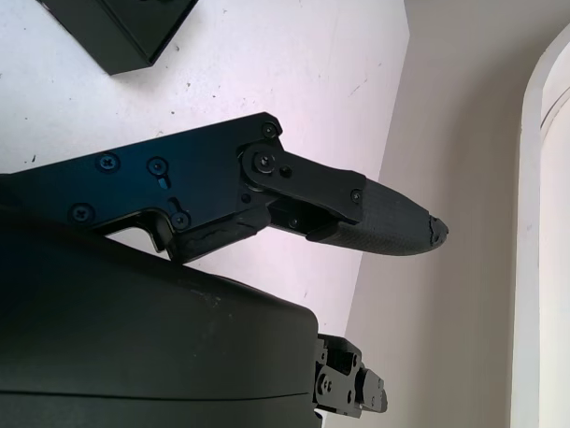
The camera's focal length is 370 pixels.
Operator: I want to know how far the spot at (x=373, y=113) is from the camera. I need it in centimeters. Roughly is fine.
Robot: About 75 cm from the camera.
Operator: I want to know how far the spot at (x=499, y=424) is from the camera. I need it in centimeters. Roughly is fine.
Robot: 65 cm.
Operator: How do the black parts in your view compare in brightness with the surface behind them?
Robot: Much darker, with detail lost in shadow
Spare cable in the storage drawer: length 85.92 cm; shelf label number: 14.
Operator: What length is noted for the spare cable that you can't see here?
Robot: The spare cable's length is noted as 85.92 cm.
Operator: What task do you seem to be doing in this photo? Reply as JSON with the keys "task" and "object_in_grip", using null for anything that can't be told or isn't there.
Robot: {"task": null, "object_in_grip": null}
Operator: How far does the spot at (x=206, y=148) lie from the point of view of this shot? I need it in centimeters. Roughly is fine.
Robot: The depth is 8 cm.
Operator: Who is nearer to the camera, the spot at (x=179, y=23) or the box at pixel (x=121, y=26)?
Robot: It's the box at pixel (x=121, y=26).
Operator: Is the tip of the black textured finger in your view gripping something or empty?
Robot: Empty, gripping nothing
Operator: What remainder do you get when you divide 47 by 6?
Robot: A remainder of 5
